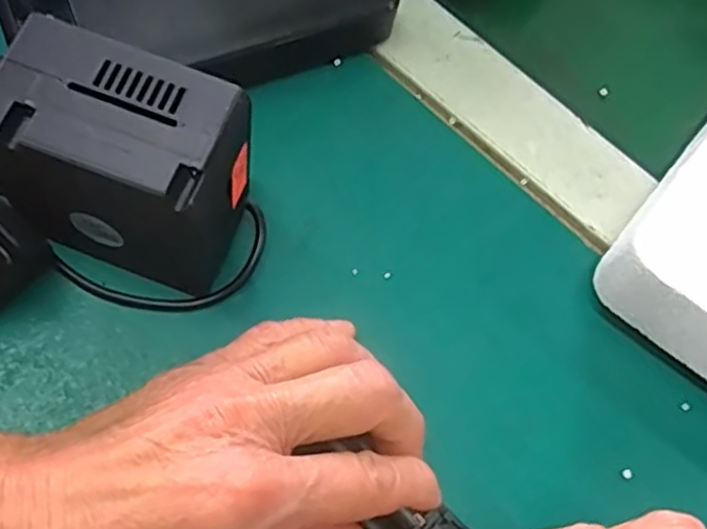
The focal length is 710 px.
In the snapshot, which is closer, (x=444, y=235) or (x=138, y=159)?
(x=138, y=159)

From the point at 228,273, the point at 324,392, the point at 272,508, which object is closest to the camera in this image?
the point at 272,508

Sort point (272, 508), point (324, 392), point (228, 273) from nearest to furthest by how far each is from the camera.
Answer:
point (272, 508), point (324, 392), point (228, 273)

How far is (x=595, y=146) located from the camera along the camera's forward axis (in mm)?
320

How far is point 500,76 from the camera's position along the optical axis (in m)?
0.33

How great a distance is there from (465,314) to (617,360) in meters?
0.06

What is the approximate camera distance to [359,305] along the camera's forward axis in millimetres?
273

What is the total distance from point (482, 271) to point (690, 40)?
212 millimetres

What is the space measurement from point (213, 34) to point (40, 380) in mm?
152

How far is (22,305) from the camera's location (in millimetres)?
252

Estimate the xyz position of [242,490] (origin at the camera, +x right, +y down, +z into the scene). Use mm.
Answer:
(-29, 59, 176)

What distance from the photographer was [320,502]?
0.19m

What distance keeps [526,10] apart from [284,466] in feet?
0.98

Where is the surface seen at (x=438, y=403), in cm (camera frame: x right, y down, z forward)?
(3.0, 5.1, 26.0)

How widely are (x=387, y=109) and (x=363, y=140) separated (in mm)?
19

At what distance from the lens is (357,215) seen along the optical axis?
29.1cm

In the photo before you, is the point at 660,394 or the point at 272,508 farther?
the point at 660,394

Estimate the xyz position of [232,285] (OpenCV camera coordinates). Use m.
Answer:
(-0.046, 0.008, 0.265)

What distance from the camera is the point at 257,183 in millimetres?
281

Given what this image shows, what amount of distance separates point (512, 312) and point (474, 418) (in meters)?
0.05

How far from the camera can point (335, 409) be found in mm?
204

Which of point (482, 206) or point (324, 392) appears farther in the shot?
point (482, 206)

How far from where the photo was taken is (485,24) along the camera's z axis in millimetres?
398
